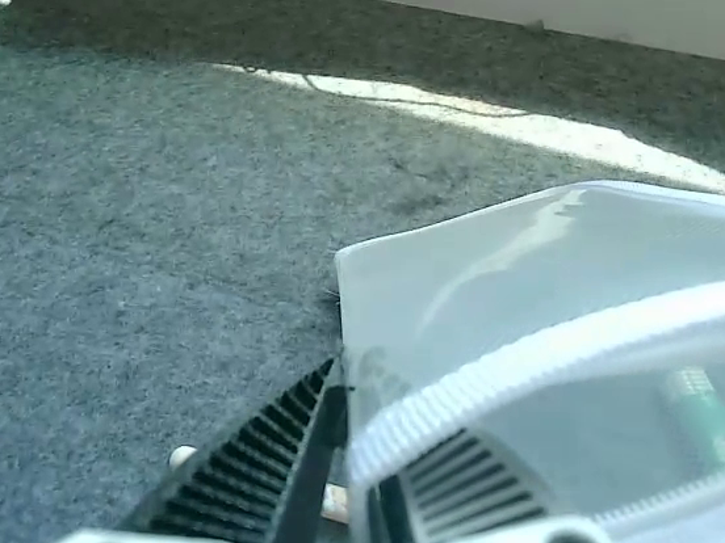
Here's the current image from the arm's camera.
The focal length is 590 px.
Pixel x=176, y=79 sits 42.2 centimeters from the camera.
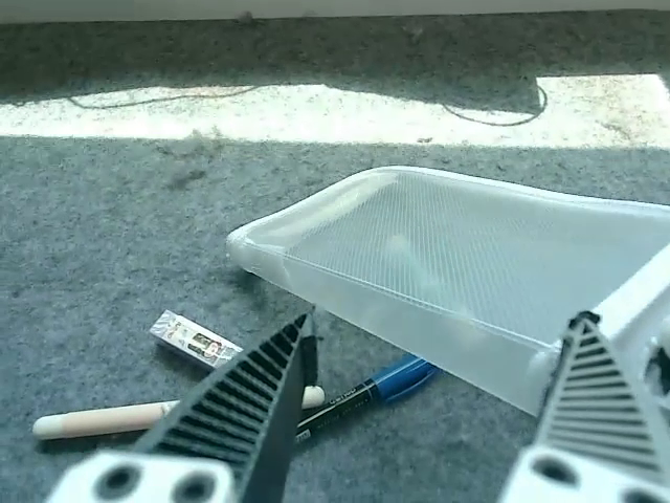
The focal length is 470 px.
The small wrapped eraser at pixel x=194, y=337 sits 26.5 centimeters from the camera.
